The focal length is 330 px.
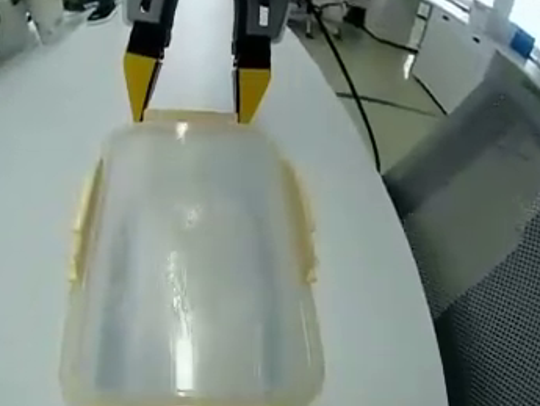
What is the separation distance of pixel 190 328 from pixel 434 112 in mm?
2731

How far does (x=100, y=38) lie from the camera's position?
0.484 m

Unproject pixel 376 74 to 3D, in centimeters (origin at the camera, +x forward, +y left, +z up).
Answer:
(256.5, -92.2, 110.0)

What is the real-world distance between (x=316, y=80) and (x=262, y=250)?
31.7 centimetres

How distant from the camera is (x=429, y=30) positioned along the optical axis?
2444 mm

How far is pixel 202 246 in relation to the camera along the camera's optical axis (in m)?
0.212

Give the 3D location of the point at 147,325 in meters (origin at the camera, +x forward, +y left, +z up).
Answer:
(0.172, 0.070, -0.069)

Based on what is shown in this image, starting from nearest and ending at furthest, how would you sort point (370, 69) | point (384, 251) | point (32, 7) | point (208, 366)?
point (208, 366)
point (384, 251)
point (32, 7)
point (370, 69)

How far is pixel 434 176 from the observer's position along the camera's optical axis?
30.2 cm

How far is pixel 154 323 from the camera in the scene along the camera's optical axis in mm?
174

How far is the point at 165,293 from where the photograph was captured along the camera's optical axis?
0.187 meters

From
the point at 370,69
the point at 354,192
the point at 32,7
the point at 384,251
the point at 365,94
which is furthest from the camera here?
the point at 370,69

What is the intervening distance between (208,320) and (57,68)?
17.95 inches

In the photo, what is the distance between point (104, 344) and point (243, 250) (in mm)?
107

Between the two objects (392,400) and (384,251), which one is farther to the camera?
(384,251)

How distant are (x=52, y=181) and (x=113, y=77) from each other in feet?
0.649

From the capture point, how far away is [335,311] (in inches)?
8.77

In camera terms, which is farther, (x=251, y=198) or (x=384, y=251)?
(x=384, y=251)

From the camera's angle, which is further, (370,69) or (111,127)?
(370,69)

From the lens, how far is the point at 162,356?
16.2 centimetres

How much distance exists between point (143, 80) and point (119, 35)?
413 millimetres

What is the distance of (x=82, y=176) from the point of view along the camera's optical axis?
26.4 centimetres

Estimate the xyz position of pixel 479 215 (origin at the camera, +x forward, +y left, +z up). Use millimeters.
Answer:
(260, -193, -1)
